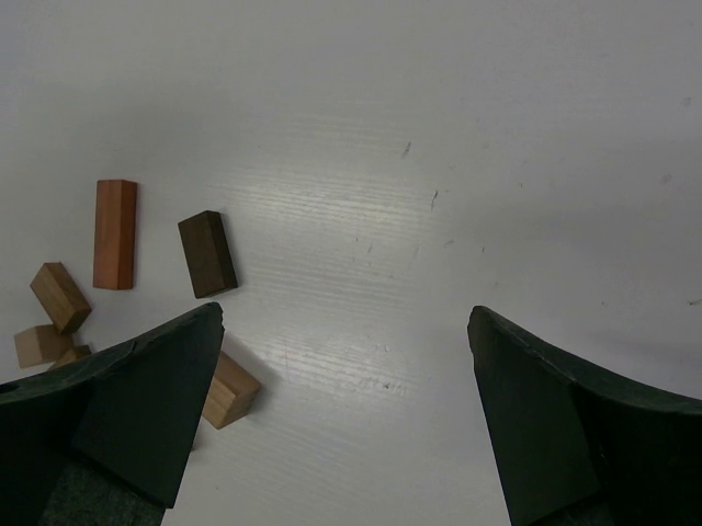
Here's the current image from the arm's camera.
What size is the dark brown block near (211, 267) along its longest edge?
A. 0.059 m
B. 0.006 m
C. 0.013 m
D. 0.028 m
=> A. 0.059 m
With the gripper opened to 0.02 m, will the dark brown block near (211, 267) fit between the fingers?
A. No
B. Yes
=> A. No
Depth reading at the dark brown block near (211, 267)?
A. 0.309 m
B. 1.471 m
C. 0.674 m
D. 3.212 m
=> A. 0.309 m
